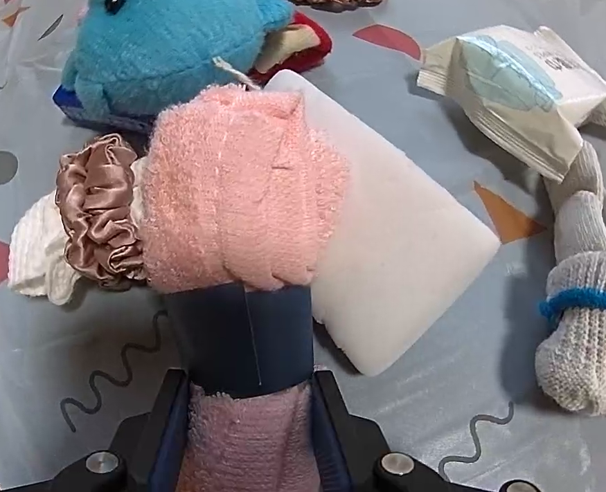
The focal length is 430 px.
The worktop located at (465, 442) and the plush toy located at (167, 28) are seventeen centimetres apart.
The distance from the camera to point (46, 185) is nineteen centimetres.
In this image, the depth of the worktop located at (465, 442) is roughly thirteen centimetres.
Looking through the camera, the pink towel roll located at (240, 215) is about ten centimetres away.
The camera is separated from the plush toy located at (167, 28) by twelve centimetres.
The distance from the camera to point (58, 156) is nineteen centimetres.
